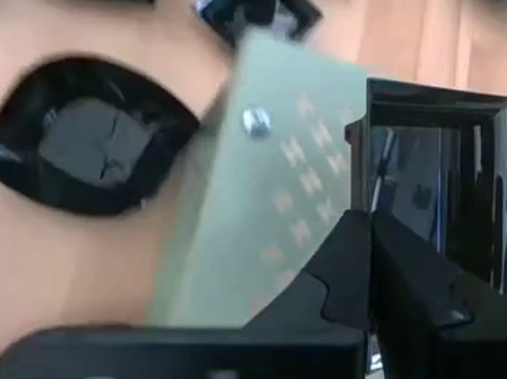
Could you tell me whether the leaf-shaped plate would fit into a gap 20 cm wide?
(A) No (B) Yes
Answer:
(B) Yes
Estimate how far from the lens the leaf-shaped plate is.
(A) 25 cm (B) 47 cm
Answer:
(A) 25 cm
